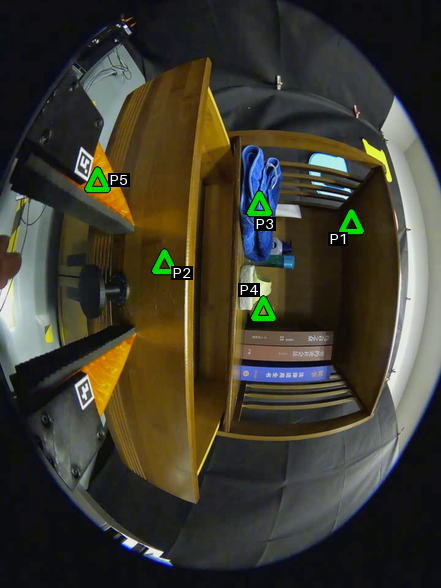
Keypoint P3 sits 287 mm from the camera.
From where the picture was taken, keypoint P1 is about 434 mm away.
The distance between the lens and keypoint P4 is 513 mm.
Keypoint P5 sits 74 mm from the camera.
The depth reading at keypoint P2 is 127 mm.
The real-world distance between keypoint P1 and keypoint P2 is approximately 603 mm.
